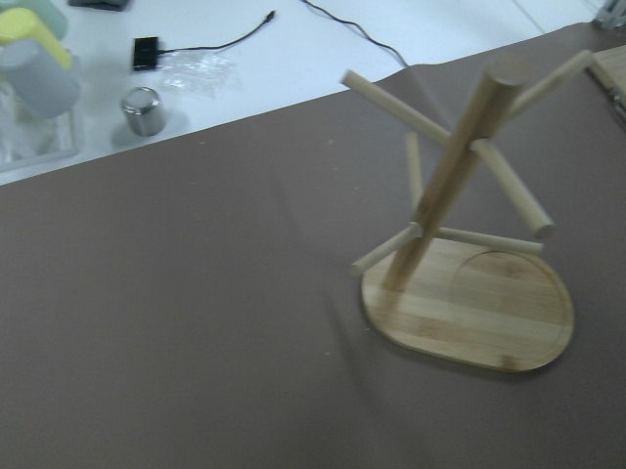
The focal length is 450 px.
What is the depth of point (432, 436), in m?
0.418
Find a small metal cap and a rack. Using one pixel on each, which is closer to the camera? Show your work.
Small metal cap: at (143, 108), depth ≈ 67.3 cm
Rack: at (445, 186), depth ≈ 31.6 cm
Comparison: 31.6 < 67.3
Answer: rack
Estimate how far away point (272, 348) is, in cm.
45.5
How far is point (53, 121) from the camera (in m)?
0.707
